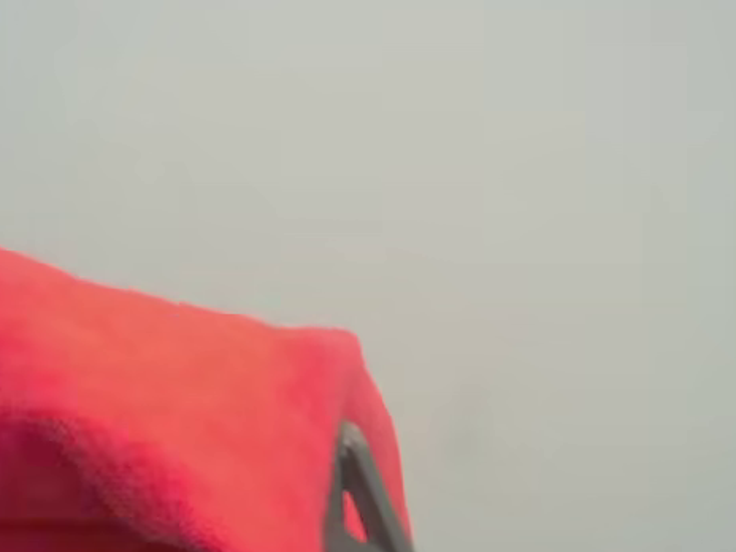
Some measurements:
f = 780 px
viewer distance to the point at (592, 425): 0.570 metres
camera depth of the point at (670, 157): 0.532 metres
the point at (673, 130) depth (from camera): 0.529 metres
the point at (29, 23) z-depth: 0.564 metres
